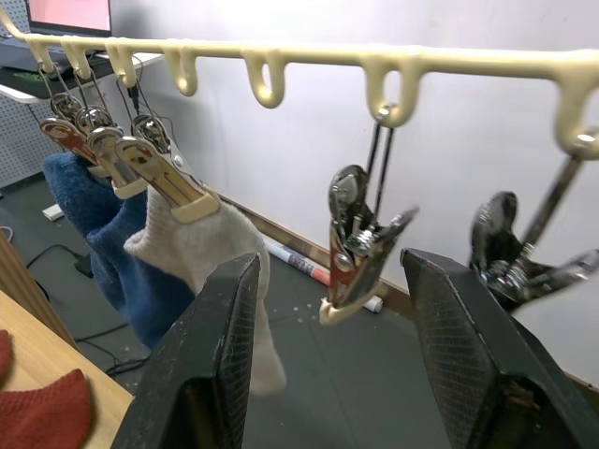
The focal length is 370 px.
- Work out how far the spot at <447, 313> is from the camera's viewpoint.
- The spot at <447, 313> sits about 7.6 cm away.
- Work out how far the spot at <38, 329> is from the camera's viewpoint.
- The spot at <38, 329> sits about 32.6 cm away.
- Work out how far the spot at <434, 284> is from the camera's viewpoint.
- The spot at <434, 284> sits about 8.5 cm away.
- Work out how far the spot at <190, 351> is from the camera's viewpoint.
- The spot at <190, 351> sits about 6.3 cm away.
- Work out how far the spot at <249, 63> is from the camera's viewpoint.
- The spot at <249, 63> sits about 10.1 cm away.
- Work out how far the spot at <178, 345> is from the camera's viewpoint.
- The spot at <178, 345> sits about 6.5 cm away.
